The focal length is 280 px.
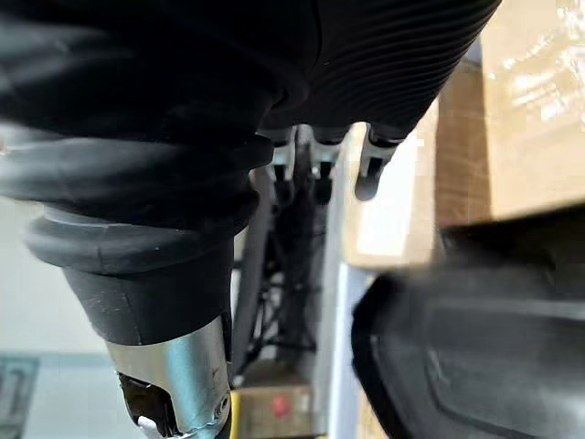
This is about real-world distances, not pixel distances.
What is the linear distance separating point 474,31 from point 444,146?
0.183 meters

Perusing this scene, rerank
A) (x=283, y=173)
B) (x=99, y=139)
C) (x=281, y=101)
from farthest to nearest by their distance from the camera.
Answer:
(x=283, y=173), (x=281, y=101), (x=99, y=139)

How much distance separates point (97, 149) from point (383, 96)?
0.065 meters

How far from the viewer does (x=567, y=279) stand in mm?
137

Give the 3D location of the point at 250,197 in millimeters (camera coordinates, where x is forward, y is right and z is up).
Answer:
(67, -8, 8)

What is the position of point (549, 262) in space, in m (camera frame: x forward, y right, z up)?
(0.148, 0.143, -0.017)

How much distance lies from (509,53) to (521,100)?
1.36 inches

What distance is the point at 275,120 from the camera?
0.281 ft

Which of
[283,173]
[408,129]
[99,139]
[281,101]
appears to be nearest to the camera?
[99,139]

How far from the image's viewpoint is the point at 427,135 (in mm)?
225

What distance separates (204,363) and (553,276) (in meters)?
0.178

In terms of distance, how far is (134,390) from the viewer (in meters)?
0.068

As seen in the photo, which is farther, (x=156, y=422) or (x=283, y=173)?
(x=283, y=173)

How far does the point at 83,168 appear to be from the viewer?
43 mm

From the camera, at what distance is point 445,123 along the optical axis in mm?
219

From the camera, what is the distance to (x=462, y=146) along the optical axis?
0.717 ft

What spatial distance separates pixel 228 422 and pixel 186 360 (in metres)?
0.035

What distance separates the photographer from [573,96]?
0.135 meters

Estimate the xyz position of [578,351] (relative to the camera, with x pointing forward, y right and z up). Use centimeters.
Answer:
(12.4, 13.6, -5.6)

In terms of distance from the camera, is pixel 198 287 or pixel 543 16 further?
pixel 543 16

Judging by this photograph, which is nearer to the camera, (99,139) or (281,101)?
(99,139)

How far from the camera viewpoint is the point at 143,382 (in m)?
0.067
